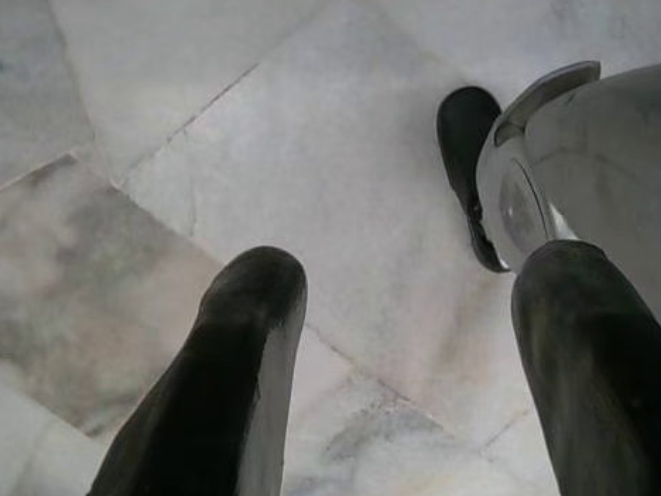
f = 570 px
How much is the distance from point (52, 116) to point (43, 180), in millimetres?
68 millimetres.
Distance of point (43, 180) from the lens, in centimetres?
61.5 centimetres.
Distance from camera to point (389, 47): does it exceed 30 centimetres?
Yes.
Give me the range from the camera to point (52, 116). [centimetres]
59.6 centimetres.
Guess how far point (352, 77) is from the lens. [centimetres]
55.1 centimetres.
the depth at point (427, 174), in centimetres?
56.8 centimetres.
